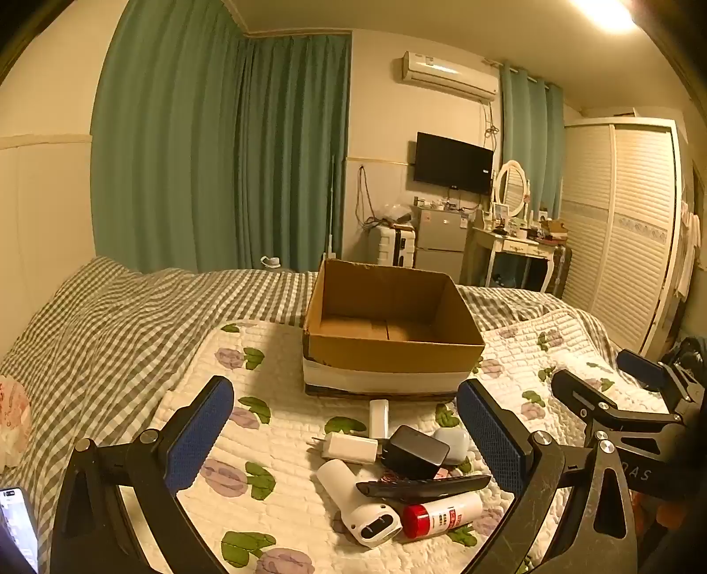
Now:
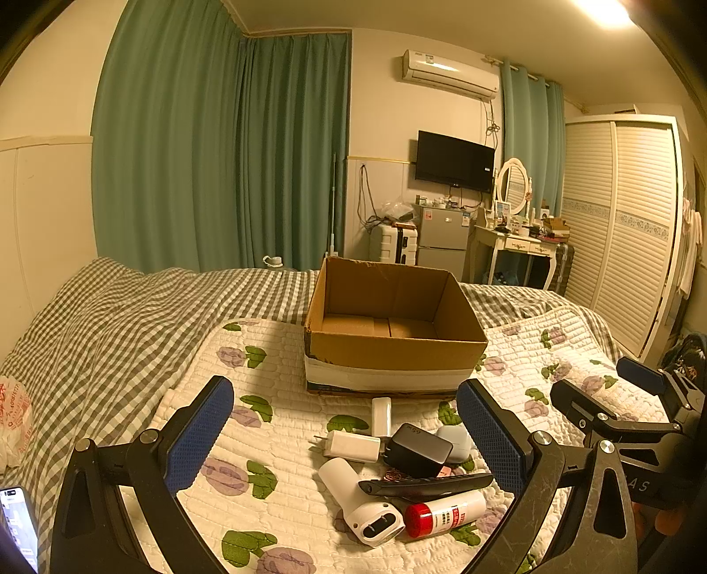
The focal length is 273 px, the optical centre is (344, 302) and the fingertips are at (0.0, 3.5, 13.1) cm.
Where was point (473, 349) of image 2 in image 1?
[470, 351]
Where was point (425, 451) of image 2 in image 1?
[422, 452]
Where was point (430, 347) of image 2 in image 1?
[427, 350]
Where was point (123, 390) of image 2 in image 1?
[122, 391]
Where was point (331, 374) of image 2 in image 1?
[329, 376]
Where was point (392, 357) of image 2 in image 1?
[390, 360]
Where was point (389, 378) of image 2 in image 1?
[387, 380]
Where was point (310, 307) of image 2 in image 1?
[309, 308]
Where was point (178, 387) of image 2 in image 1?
[177, 389]
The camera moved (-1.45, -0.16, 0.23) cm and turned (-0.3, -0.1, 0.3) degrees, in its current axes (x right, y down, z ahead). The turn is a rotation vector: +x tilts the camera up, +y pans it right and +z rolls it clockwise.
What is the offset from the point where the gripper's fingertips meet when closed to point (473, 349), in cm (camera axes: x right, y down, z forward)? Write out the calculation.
Same point in image 1: (470, 351)
Lens distortion: too large to triangulate
Estimated depth ≈ 29.6 cm
Right of the camera ≈ 15.5 cm
Down from the camera ≈ 5.6 cm
From the fingertips = (right, down, depth) - fingertips = (15.5, 5.6, 29.6) - (0.0, 3.5, 13.1) = (15.5, 2.1, 16.5) cm
Between the fingers? no
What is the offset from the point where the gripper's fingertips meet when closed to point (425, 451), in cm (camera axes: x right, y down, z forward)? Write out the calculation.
Same point in image 1: (422, 452)
Lens distortion: too large to triangulate
Estimated depth ≈ 24.9 cm
Right of the camera ≈ 8.6 cm
Down from the camera ≈ 15.8 cm
From the fingertips = (right, down, depth) - fingertips = (8.6, 15.8, 24.9) - (0.0, 3.5, 13.1) = (8.6, 12.3, 11.8) cm
Between the fingers? no
